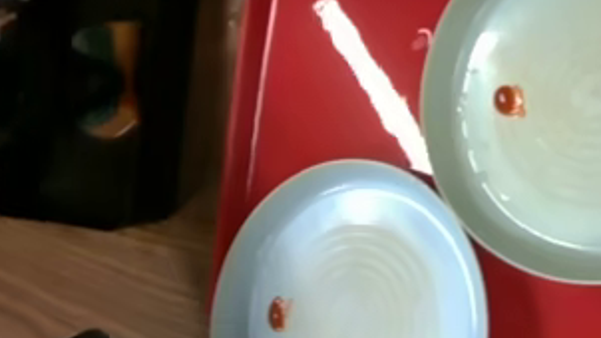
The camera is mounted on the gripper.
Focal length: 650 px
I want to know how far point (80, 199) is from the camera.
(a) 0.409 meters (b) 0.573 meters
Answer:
b
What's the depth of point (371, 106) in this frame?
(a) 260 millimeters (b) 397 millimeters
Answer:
b
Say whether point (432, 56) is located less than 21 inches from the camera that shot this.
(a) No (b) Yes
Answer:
b
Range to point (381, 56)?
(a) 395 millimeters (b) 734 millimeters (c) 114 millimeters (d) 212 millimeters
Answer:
a
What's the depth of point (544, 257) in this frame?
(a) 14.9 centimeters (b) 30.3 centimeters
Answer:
b
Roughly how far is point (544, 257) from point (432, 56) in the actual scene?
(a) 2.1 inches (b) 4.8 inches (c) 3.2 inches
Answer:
b
